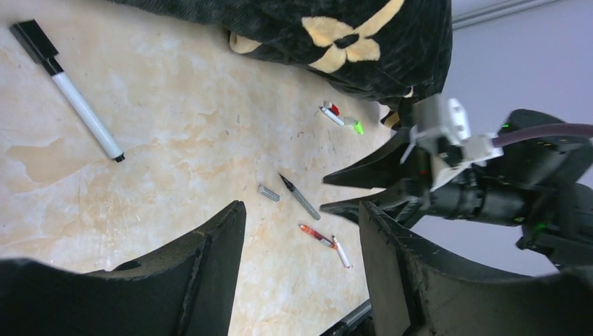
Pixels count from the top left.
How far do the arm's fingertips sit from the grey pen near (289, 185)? Around 27.6 cm to the grey pen near (289, 185).
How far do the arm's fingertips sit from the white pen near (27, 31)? Around 20.6 cm to the white pen near (27, 31).
